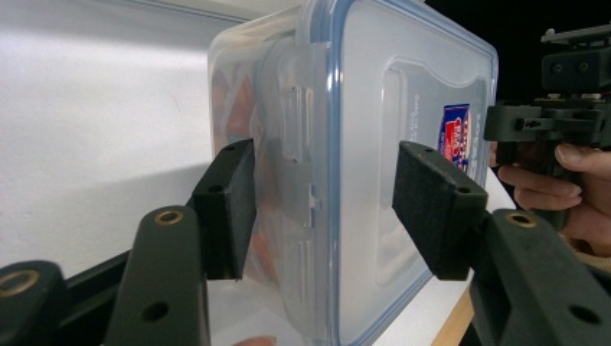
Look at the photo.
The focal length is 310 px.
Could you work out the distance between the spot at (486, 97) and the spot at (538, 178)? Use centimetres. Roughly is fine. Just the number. 10
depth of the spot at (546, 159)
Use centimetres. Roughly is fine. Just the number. 26
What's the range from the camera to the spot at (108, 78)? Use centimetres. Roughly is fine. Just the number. 17
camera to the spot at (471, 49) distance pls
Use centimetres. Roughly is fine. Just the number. 19
